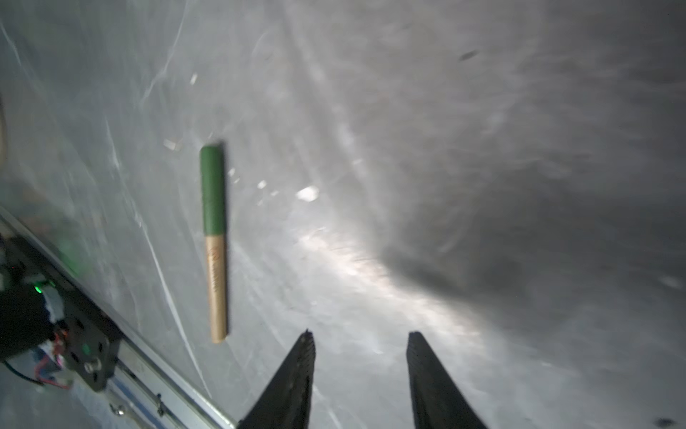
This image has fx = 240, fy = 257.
In this image, the depth of the green cap at pixel (210, 152) is roughly 16.0 cm.
For the arm to point straight at the green cap at pixel (210, 152), its up/down shift in the gripper's own frame is 4.6 cm up.
The lateral offset of the green cap at pixel (210, 152) from the gripper fingertips is 9.7 cm left.
